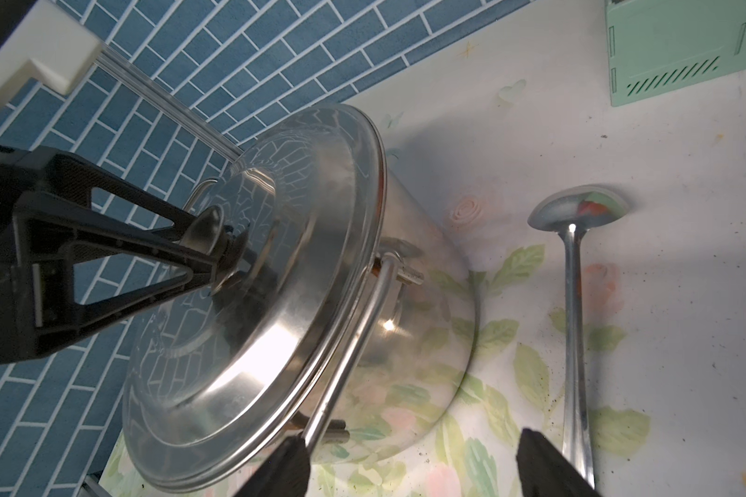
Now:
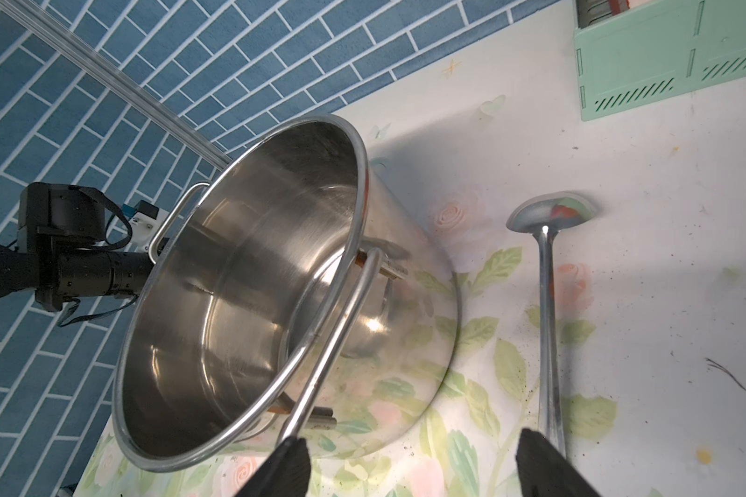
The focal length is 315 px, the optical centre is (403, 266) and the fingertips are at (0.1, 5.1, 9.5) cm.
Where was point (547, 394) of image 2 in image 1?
[573, 405]
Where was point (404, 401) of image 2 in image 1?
[419, 407]
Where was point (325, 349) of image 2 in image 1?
[339, 366]
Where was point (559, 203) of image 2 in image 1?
[586, 198]
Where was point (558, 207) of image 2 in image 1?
[585, 203]
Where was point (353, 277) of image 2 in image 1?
[367, 287]
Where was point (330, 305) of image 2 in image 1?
[343, 316]
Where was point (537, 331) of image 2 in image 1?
[562, 337]
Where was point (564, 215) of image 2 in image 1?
[592, 212]
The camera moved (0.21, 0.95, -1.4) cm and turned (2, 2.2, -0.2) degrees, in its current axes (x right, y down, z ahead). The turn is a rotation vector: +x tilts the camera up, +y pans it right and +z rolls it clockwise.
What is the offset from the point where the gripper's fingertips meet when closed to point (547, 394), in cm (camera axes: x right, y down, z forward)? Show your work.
In image 1: (573, 405)
Lens distortion: small
Without the rotation = (573, 405) rotated by (-2, -2.2, 0.2) degrees = (560, 416)
Disparity in y = 416 - 394 = 22 px
Pixels from centre = 416 - 266 = 150 px
Depth = (focal length · move down - pixels from centre · move ahead) / disparity = (315 · 0.95 - 150 · (-1.4)) / 22 = (299.25 - (-210)) / 22 = 509.25 / 22 = 23.1 cm
Right of the camera ≈ 10.5 cm
Down from the camera ≈ 8.8 cm
Offset = (right, down, depth) - fingertips = (10.5, 8.8, 23.1) - (0.1, 5.1, 9.5) = (10.4, 3.7, 13.6) cm
Between the fingers? no
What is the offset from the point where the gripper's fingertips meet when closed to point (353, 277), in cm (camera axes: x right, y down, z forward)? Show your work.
In image 1: (367, 287)
Lens distortion: small
Without the rotation = (367, 287) rotated by (-2, -2.2, 0.2) degrees = (354, 298)
Disparity in y = 298 - 277 = 21 px
Pixels from centre = 298 - 266 = 32 px
Depth = (focal length · move down - pixels from centre · move ahead) / disparity = (315 · 0.95 - 32 · (-1.4)) / 21 = (299.25 - (-44.8)) / 21 = 344.05 / 21 = 16.4 cm
Right of the camera = (x - centre x) · depth / focal length = (353 - 403) · 16.4 / 315 = -2.6 cm
Down from the camera = (y - centre y) · depth / focal length = (277 - 266) · 16.4 / 315 = 0.6 cm
Offset = (right, down, depth) - fingertips = (-2.6, 0.6, 16.4) - (0.1, 5.1, 9.5) = (-2.7, -4.5, 6.9) cm
Between the fingers? no
